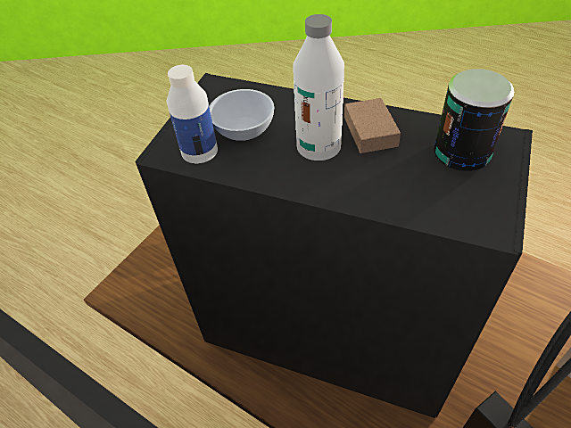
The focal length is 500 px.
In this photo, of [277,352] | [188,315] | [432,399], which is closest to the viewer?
[432,399]

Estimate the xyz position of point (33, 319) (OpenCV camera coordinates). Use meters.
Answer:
(-1.069, 0.448, 2.121)

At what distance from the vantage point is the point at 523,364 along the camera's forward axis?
1.03m

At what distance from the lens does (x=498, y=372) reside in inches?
40.38

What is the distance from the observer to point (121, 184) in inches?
103.31

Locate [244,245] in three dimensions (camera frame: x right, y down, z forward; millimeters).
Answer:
(-61, 48, 751)

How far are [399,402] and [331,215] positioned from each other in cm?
53.4

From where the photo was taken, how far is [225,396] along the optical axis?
1.04 m

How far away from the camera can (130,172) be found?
2.68 meters

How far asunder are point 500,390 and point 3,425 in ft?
5.71

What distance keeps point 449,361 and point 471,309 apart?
0.16m

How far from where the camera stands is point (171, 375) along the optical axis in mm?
1927

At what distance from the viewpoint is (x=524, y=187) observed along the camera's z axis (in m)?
0.63

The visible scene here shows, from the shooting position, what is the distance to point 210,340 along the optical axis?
1.09 meters

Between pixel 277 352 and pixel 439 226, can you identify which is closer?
pixel 439 226

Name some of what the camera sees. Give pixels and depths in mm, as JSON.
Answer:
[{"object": "can", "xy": [472, 119], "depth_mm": 584}, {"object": "box", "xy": [371, 125], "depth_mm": 682}, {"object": "bottle", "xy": [318, 92], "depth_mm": 594}]

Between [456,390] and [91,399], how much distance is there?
2.578 ft

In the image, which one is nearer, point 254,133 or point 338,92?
point 338,92
